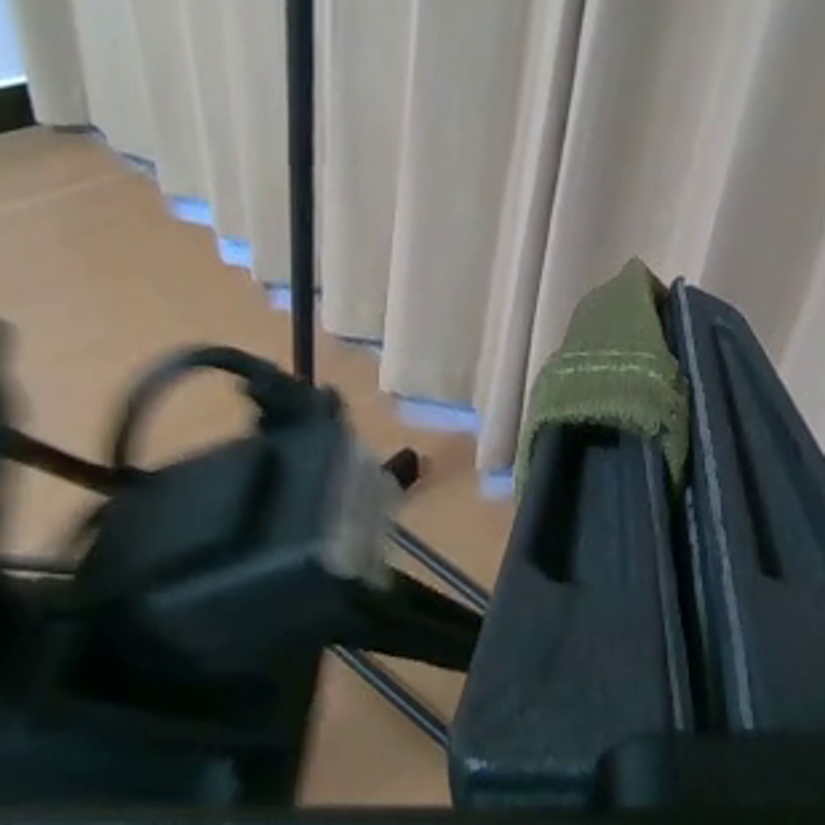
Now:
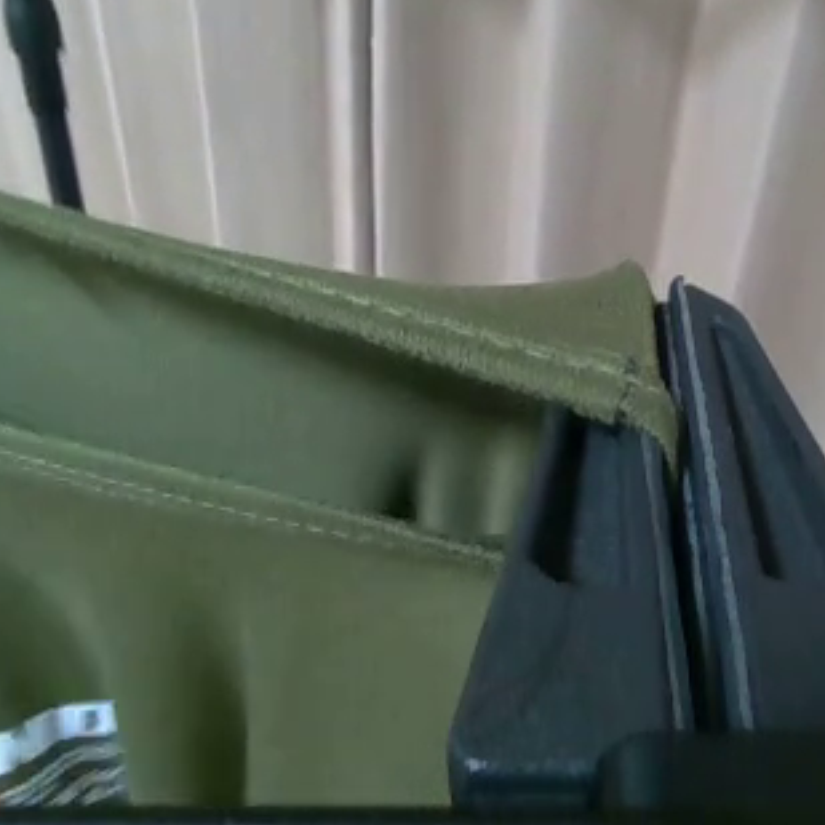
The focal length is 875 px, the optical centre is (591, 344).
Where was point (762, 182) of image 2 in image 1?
out of view
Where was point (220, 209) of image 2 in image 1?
[424, 84]
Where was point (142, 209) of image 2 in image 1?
[345, 80]
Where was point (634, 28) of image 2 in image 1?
out of view
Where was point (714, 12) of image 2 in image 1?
out of view
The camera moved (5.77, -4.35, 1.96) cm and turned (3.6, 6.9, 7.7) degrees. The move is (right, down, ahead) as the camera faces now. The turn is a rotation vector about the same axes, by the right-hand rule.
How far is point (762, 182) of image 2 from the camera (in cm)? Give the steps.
Match in image 1: out of view, so can't triangulate
Estimated depth ≈ 67.9 cm
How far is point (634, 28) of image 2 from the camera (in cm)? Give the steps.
Match in image 1: out of view, so can't triangulate
Estimated depth ≈ 62.3 cm
